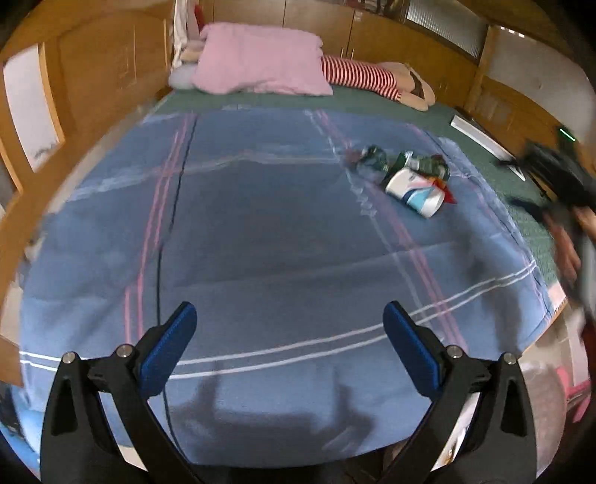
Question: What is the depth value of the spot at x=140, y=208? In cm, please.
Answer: 27.5 centimetres.

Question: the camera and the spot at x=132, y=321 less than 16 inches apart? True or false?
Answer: True.

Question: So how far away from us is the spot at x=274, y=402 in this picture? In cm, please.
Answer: 15.9 centimetres.

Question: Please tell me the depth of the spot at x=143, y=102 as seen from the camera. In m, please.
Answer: 0.528 metres.

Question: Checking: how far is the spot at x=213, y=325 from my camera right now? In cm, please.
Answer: 19.5 centimetres.

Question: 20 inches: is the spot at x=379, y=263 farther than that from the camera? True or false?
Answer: False.

